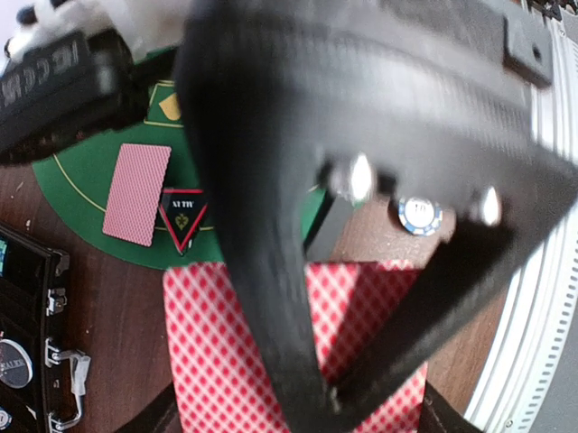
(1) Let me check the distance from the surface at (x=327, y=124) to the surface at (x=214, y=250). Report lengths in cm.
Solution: Approximately 23.7 centimetres.
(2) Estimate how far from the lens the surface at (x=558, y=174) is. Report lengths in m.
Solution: The surface at (x=558, y=174) sits about 0.035 metres away.
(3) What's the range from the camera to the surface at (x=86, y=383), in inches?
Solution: Depth: 9.7 inches.
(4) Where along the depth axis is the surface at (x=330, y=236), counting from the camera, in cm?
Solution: 14.9 centimetres or so.
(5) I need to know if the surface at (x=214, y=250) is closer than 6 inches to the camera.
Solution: no
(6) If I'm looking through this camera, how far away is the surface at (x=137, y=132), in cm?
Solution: 25.5 centimetres or so.
